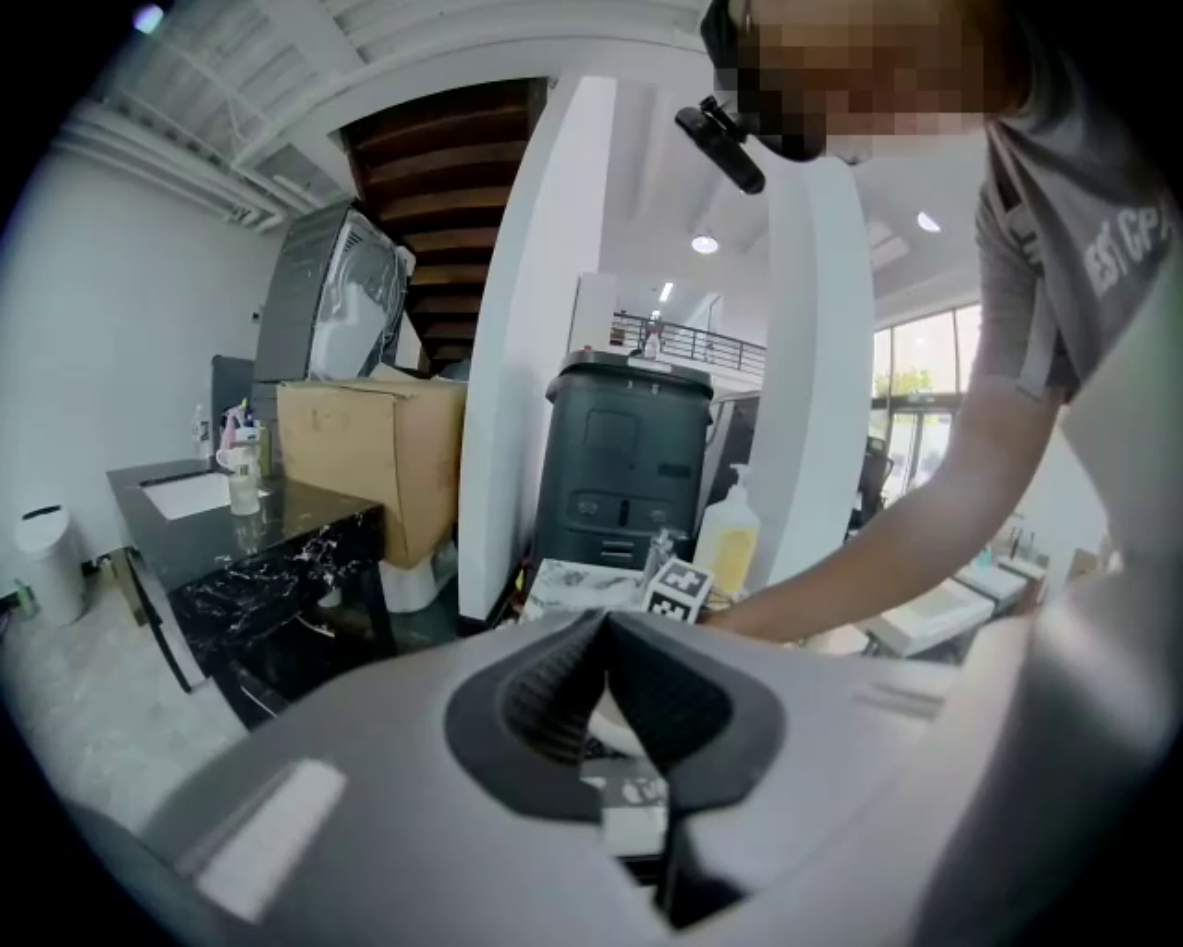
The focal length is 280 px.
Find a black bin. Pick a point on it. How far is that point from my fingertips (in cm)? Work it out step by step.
Where the fingertips would meet: pixel (617, 600), depth ≈ 11.0 cm
Black bin: pixel (620, 463), depth ≈ 87.2 cm
Forward = object depth − fingertip depth = 87.2 − 11.0 = 76.2 cm
Right of the fingertips ≈ 6.1 cm
Down from the fingertips ≈ -8.1 cm
Straight-line distance = √(forward² + right² + down²) = √(76.2² + 6.1² + (-8.1)²) = 76.9 cm
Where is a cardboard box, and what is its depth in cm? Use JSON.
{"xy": [368, 463], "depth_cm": 56.5}
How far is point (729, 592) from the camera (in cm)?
48.6
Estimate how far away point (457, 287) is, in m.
1.791
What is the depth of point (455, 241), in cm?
145.8
